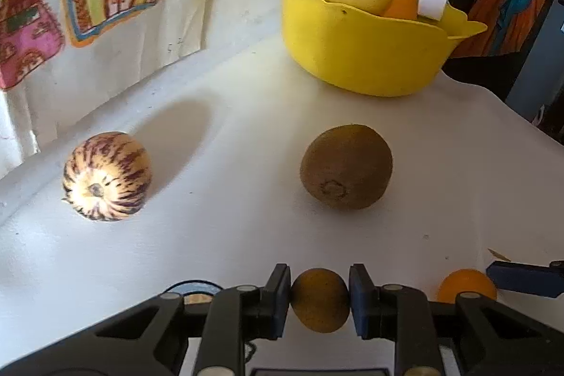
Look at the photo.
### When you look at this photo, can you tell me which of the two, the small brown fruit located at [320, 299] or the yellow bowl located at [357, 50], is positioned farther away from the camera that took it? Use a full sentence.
Comparing the small brown fruit located at [320, 299] with the yellow bowl located at [357, 50], the object at greater depth is the yellow bowl.

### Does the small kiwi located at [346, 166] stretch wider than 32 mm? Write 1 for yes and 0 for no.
1

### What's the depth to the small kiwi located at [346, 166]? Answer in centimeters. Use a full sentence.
The z-distance from the camera to the small kiwi located at [346, 166] is 20.3 cm.

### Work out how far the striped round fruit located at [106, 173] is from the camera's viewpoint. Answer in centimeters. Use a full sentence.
From the viewpoint of this photo, the striped round fruit located at [106, 173] is 15.7 cm away.

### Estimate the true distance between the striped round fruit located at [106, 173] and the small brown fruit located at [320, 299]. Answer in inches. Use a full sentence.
The 3D distance between the striped round fruit located at [106, 173] and the small brown fruit located at [320, 299] comes to 4.9 in.

